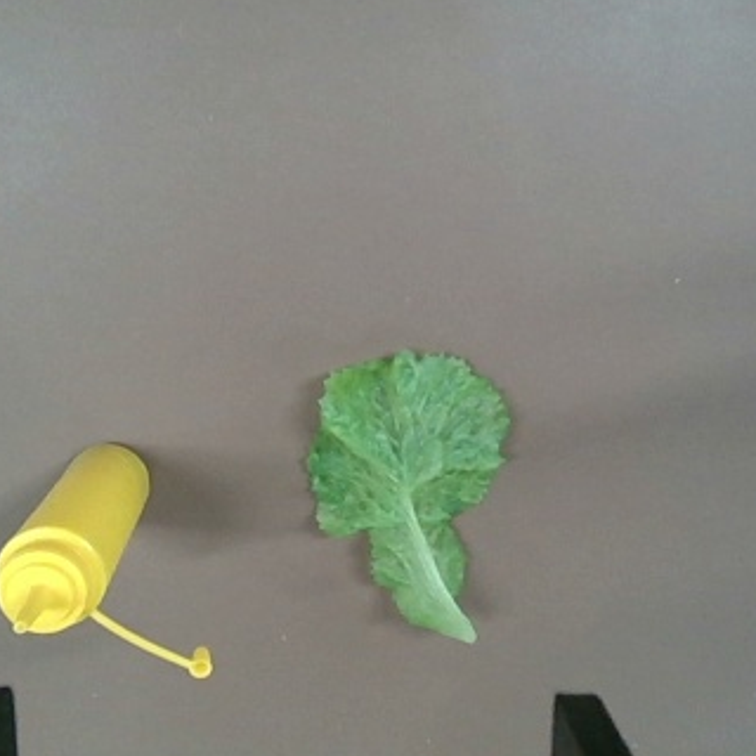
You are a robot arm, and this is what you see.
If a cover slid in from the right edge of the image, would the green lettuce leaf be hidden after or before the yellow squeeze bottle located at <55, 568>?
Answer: before
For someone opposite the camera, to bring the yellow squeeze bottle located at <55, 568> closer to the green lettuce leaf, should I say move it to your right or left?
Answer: left
